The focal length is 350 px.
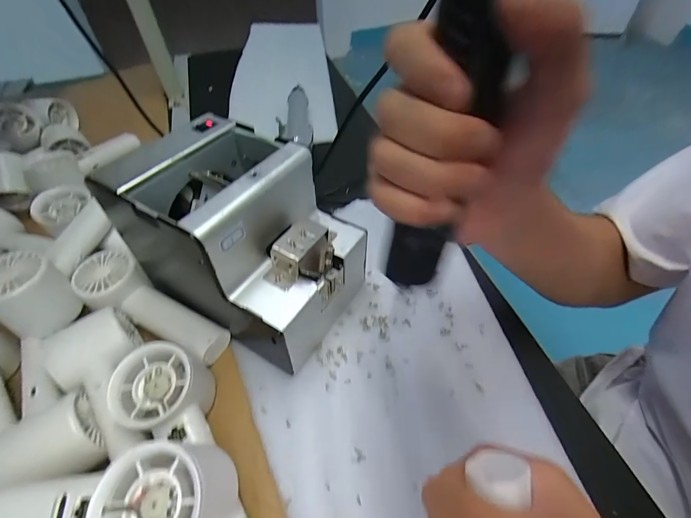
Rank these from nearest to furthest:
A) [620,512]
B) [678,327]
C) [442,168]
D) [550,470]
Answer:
[442,168] → [550,470] → [620,512] → [678,327]

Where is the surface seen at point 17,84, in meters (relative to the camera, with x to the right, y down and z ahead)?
(-0.686, -0.365, 0.730)

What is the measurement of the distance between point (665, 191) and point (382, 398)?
0.29 metres

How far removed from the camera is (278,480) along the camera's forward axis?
0.827 ft

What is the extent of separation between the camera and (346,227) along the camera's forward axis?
32.1 centimetres

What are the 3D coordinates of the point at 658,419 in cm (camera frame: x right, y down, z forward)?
(29.7, 15.2, 33.1)

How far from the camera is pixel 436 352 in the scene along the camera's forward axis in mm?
316

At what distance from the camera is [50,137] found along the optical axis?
498 millimetres

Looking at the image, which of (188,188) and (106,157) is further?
(106,157)

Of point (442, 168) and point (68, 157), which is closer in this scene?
point (442, 168)

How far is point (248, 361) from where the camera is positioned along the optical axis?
311mm

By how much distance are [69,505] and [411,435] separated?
21.9 cm

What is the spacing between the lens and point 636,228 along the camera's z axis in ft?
0.98

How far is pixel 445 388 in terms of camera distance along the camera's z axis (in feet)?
0.97

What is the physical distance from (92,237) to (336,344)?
0.26m

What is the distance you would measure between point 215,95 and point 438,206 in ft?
3.08

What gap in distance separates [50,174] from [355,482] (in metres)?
0.50

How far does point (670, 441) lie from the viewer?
30.9 centimetres

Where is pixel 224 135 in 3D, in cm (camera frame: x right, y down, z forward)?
(-10.8, -11.0, 31.1)

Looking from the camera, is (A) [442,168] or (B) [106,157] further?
(B) [106,157]

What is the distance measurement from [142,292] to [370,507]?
267mm

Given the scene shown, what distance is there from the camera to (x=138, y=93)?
2.399 feet

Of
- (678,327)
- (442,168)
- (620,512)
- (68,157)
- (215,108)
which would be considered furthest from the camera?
(215,108)
